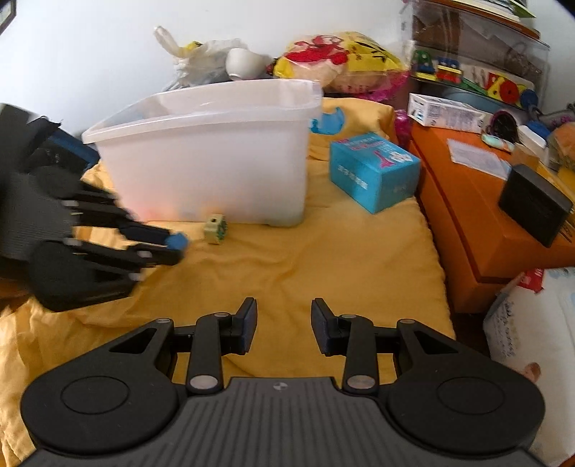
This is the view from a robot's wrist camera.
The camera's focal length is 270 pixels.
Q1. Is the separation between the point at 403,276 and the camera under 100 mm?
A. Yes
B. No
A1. B

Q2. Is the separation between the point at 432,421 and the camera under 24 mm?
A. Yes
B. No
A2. B

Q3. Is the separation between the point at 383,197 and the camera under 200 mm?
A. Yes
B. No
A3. B

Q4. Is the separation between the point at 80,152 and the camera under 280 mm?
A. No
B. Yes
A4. A

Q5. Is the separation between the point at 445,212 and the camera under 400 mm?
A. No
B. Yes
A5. B

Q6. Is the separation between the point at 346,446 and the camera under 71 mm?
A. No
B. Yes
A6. B

